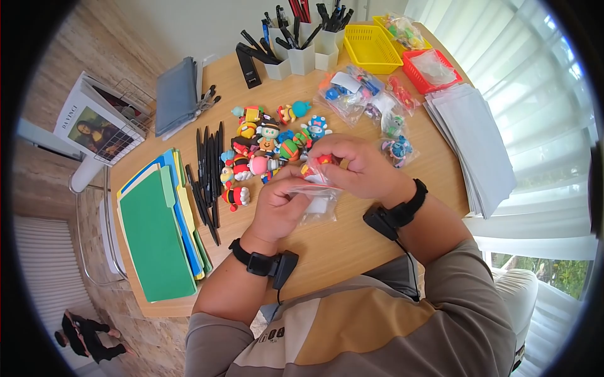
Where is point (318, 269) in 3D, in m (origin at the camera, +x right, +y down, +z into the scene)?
(0.021, 0.147, 0.339)

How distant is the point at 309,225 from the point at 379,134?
0.23 meters

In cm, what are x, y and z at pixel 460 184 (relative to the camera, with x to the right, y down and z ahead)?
(35.2, -1.4, 34.2)

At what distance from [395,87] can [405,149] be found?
145mm

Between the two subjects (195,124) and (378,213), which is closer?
(378,213)

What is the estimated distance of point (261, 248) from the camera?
0.29 meters

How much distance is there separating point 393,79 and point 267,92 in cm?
28.5

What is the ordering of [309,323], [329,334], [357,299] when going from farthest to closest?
[357,299] → [309,323] → [329,334]

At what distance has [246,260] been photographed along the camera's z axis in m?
0.28

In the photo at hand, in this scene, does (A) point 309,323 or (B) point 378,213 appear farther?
(B) point 378,213

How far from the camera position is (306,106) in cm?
35.2

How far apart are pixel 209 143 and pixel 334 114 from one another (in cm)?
27.3

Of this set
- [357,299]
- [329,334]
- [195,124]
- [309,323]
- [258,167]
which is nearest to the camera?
[329,334]

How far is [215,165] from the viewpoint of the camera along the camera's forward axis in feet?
1.18

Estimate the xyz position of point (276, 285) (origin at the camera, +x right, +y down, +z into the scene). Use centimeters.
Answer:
(-5.4, 16.7, 30.9)

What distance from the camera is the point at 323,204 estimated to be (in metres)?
0.33

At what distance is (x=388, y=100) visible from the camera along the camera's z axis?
1.120 feet

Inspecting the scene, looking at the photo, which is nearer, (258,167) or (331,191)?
(331,191)

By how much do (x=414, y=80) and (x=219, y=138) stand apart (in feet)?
1.57

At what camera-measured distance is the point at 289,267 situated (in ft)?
1.03

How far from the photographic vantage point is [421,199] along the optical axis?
0.26m

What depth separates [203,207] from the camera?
354 millimetres

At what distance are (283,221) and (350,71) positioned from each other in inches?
12.00
